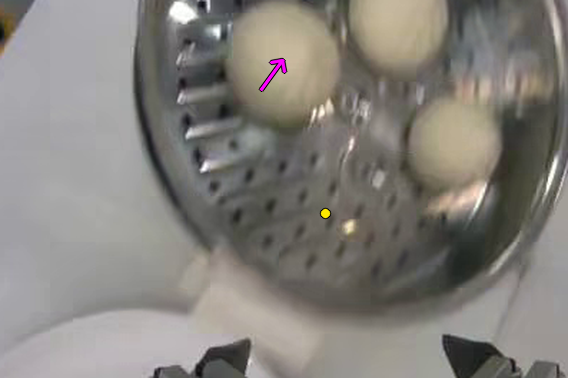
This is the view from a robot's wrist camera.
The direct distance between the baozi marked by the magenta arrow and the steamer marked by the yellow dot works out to 4.5 in.
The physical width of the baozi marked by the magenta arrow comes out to 2.7 in.
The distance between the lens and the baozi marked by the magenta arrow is 10.8 in.
